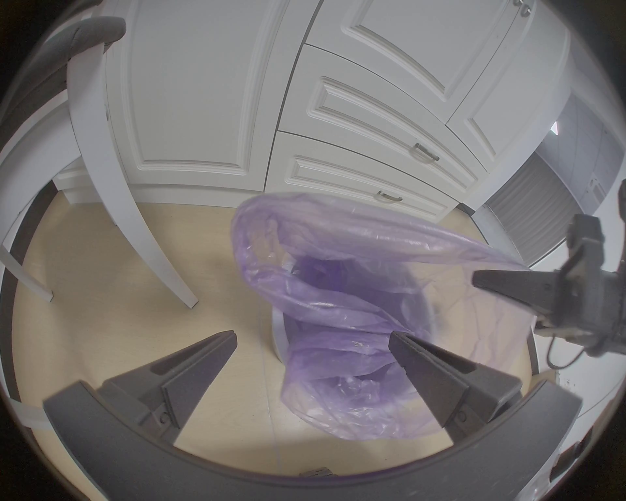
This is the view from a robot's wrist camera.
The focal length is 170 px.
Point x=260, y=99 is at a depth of 25.1 cm.
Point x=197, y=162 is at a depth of 33.3 cm.
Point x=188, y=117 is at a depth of 24.0 cm.
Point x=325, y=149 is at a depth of 37.1 cm.
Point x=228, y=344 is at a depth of 8.2 cm.
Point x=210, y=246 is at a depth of 40.2 cm.
